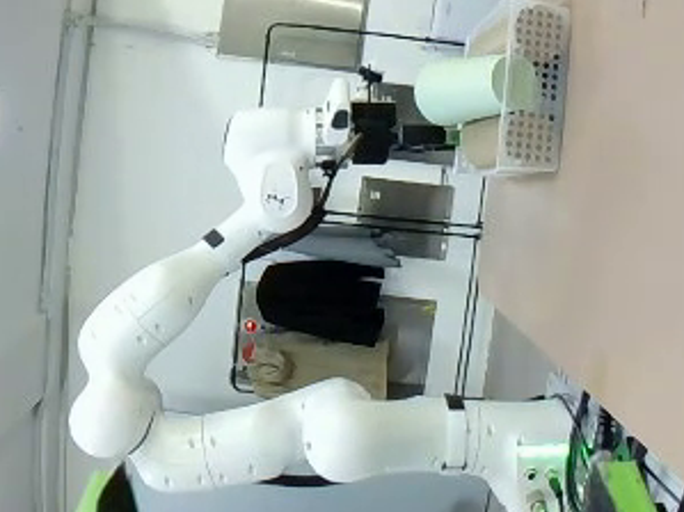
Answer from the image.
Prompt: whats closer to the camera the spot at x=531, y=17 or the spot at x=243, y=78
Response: the spot at x=531, y=17

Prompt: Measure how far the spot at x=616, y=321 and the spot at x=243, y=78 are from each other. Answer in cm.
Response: ~376.5 centimetres

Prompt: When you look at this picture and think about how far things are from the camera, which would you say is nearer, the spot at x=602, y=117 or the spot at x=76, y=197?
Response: the spot at x=602, y=117

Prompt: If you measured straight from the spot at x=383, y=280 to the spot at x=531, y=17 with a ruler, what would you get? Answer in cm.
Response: ~349.3 centimetres

